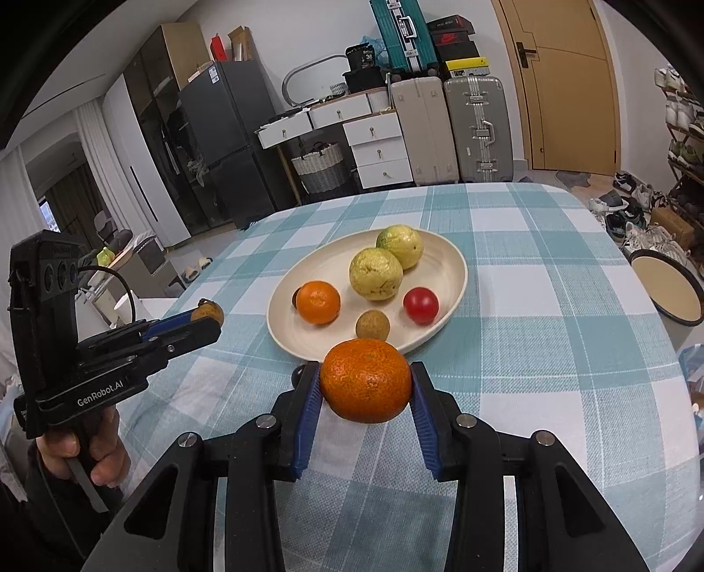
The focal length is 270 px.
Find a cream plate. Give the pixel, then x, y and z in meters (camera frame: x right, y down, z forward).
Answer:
[453, 259], at (0.087, -0.044, 0.251)

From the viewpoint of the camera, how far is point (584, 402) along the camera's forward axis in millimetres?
130

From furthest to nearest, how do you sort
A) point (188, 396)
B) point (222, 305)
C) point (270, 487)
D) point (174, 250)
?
point (174, 250)
point (222, 305)
point (188, 396)
point (270, 487)

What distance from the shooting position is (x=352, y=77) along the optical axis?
121.4 centimetres

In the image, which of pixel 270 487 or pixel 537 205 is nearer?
pixel 270 487

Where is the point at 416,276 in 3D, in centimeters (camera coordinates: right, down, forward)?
(5.4, -2.9, 27.4)

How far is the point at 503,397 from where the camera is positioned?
158 mm

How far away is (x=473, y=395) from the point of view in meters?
0.167

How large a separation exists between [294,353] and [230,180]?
2.216 metres

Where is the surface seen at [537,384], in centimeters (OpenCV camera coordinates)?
(12.1, 5.6, 15.5)

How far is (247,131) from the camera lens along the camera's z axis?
5.044ft

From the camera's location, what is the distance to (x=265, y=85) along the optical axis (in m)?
1.567

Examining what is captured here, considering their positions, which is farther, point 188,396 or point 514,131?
point 514,131

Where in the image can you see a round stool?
(669, 285)

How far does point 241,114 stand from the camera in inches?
56.91

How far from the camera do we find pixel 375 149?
1.491 metres

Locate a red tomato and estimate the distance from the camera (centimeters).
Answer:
(421, 305), 20.8 centimeters

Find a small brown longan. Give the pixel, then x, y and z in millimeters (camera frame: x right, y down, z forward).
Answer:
[372,327], at (6, 17, 205)

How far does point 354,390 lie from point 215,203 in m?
2.706

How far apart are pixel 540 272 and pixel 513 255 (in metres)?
0.040

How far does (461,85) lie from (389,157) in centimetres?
66.2
